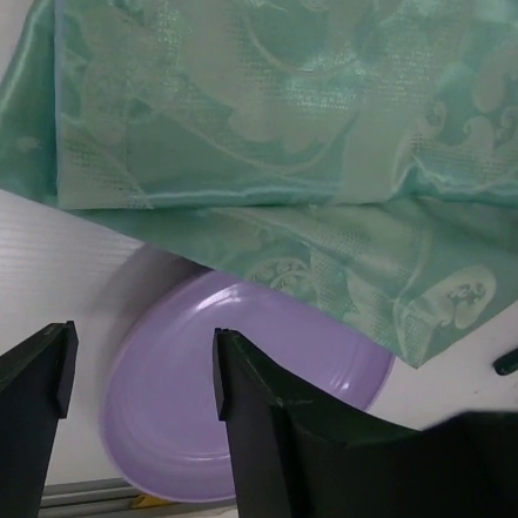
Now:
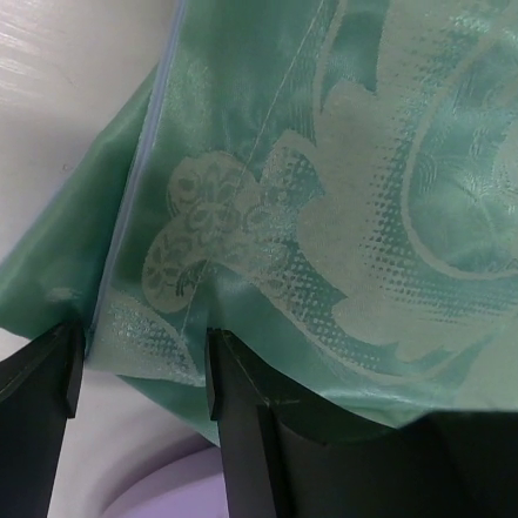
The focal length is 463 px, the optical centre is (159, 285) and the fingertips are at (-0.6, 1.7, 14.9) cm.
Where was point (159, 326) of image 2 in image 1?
[106, 159]
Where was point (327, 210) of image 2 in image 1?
[198, 43]
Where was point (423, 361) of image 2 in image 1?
[306, 152]
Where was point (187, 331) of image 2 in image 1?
[128, 160]
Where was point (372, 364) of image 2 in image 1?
[270, 158]
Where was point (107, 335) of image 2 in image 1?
[70, 172]
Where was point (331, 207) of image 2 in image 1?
[200, 39]
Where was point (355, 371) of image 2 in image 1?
[258, 168]
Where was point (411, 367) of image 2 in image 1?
[299, 157]
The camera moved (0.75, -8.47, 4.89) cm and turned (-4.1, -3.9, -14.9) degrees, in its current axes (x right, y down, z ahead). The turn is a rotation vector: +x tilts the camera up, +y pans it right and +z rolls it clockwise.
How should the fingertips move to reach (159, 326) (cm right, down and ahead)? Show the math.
Match in image 1: (106, 159)
Lens distortion: small
Without the rotation = (106, 159) rotated by (4.1, 3.9, 14.9) degrees = (176, 118)
Shift in y = 118 - 326 = -208 px
Pixels from centre = 118 - 285 = -167 px
Depth = (focal length * move down - pixels from centre * move ahead) / shift = (463 * (-8.47) - (-167) * 4.89) / (-208) = (-3921.61 - (-816.63)) / (-208) = -3104.98 / (-208) = 14.9 cm
Right of the camera = (x - centre x) * depth / focal length = (159 - 159) * 14.9 / 463 = 0.0 cm
Down from the camera = (y - centre y) * depth / focal length = (326 - 285) * 14.9 / 463 = 1.3 cm
Offset = (right, down, depth) - fingertips = (0.0, 1.3, 14.9) - (-0.6, 1.7, 14.9) = (0.6, -0.4, 0.0) cm
If I closed now, would that point be between the fingertips? yes
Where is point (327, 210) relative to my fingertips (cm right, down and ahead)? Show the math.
Match in image 1: (198, 43)
Lens distortion: small
Without the rotation = (198, 43) rotated by (4.1, 3.9, 14.9) degrees = (301, 20)
Shift in y = 20 - 210 = -190 px
Pixels from centre = 20 - 285 = -265 px
Depth = (focal length * move down - pixels from centre * move ahead) / shift = (463 * (-8.47) - (-265) * 4.89) / (-190) = (-3921.61 - (-1295.85)) / (-190) = -2625.76 / (-190) = 13.8 cm
Right of the camera = (x - centre x) * depth / focal length = (327 - 159) * 13.8 / 463 = 5.0 cm
Down from the camera = (y - centre y) * depth / focal length = (210 - 285) * 13.8 / 463 = -2.2 cm
Offset = (right, down, depth) - fingertips = (5.0, -2.2, 13.8) - (-0.6, 1.7, 14.9) = (5.6, -3.9, -1.1) cm
If I closed now, would that point be between the fingertips? no
